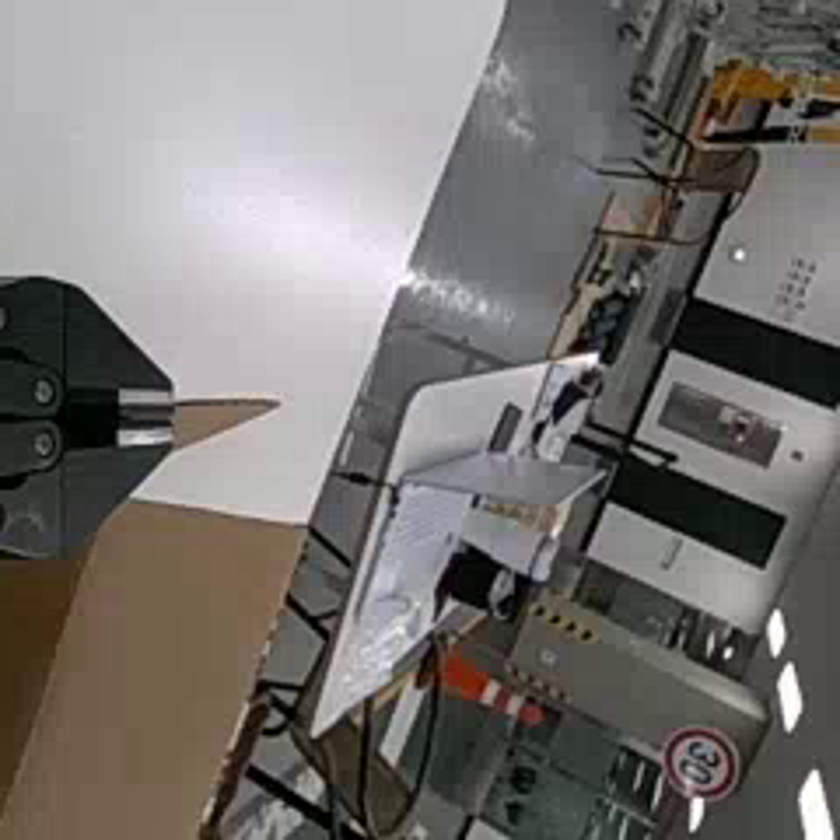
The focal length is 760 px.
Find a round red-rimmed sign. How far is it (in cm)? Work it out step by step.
Location: (701, 754)
Opposite edges: (666, 764), (740, 764)
Apparent size = 740 - 666 = 74 px
Physical size ~ 43.0 cm
Depth = focal length * physical size / apparent size = 760 * 43.0 / 74 = 441.6 cm
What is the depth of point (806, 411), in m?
9.615
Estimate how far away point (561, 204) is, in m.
3.682
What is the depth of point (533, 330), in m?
4.077
